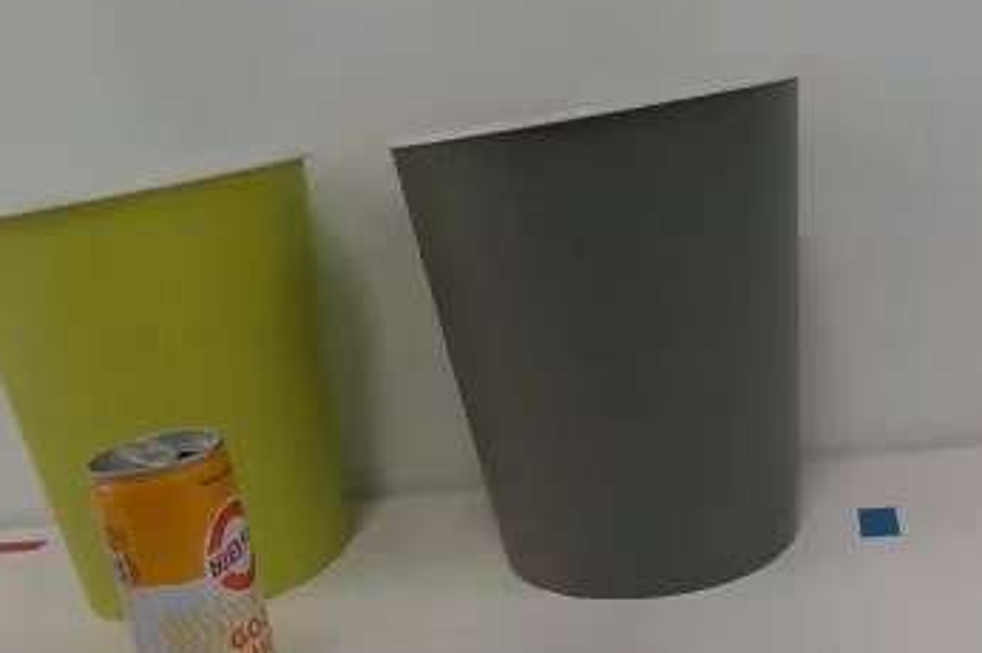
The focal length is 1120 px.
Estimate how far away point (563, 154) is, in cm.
45.7
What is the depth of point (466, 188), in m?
0.482
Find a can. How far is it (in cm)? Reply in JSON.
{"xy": [185, 566], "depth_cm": 41.1}
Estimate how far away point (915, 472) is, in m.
0.629
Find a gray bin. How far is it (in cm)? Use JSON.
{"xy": [620, 339], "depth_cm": 49.0}
